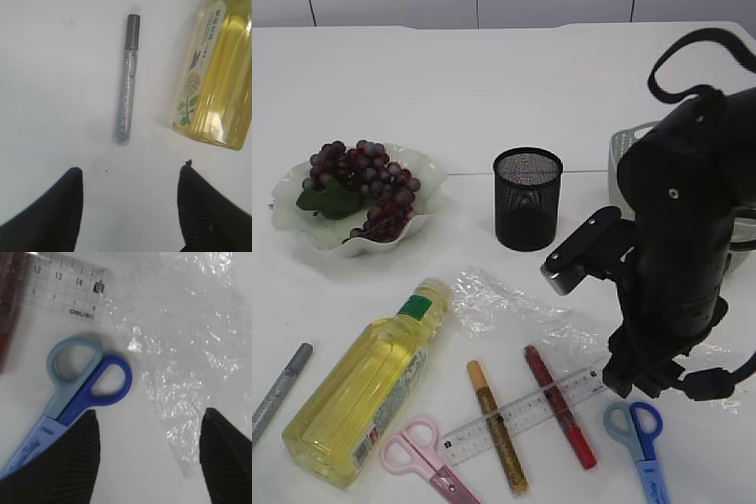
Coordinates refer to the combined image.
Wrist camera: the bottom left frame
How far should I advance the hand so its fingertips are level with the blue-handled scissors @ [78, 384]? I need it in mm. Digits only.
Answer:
47
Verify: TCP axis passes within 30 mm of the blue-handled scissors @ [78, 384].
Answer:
no
